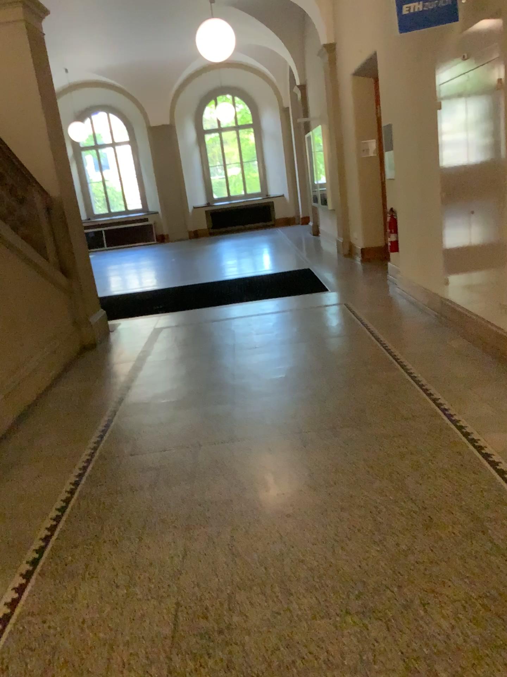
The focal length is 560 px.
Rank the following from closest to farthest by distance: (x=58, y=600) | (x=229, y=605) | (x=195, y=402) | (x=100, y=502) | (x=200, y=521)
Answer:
(x=229, y=605) → (x=58, y=600) → (x=200, y=521) → (x=100, y=502) → (x=195, y=402)

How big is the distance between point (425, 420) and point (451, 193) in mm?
1926

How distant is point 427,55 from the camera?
419 cm

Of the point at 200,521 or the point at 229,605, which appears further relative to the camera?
the point at 200,521

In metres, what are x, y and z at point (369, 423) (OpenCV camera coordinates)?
(0.68, 0.53, 3.24)

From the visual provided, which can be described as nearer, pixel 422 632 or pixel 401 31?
pixel 422 632

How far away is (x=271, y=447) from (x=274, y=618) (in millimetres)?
1262

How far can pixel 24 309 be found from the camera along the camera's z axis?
439 centimetres

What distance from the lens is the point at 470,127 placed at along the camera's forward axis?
12.6ft

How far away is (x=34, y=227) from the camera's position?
4.82m

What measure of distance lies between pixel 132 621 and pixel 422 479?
4.61 ft

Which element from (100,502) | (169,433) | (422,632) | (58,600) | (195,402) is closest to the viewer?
(422,632)

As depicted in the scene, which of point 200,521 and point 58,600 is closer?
point 58,600

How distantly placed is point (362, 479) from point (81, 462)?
159 centimetres

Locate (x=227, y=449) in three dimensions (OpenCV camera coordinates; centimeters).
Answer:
(-14, 66, 316)

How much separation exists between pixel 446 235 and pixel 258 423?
87.7 inches

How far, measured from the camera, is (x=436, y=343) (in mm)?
4367

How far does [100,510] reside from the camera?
270cm

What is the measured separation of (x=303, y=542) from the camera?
229 cm

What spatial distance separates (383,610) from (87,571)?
1.17 meters

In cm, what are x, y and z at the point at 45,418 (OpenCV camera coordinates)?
(-146, 61, 396)

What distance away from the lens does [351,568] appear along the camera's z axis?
209cm

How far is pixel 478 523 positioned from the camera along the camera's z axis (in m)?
2.25
